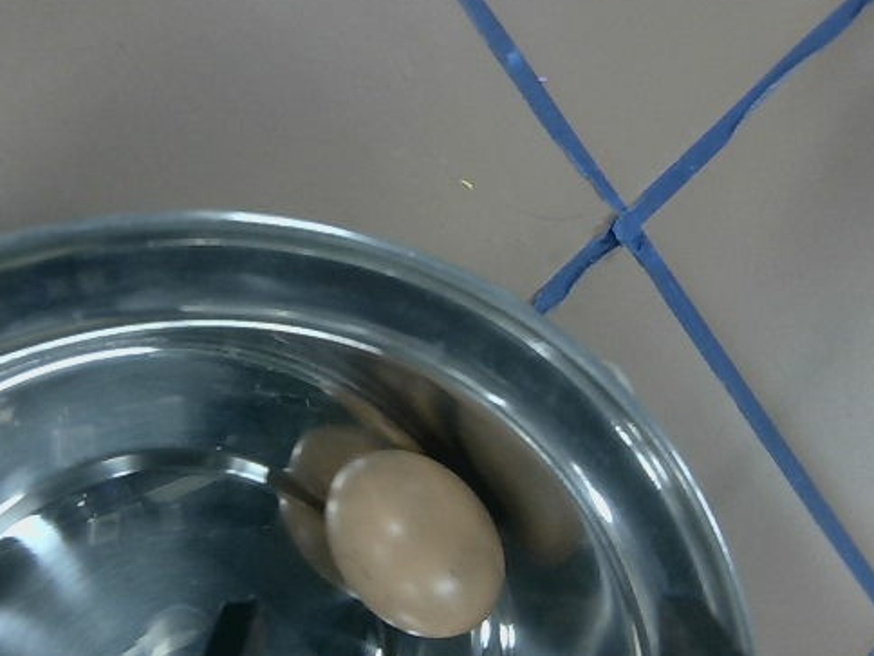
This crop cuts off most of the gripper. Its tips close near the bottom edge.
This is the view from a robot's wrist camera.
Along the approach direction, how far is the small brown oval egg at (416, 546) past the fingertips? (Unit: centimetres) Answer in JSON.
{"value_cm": 5.9}
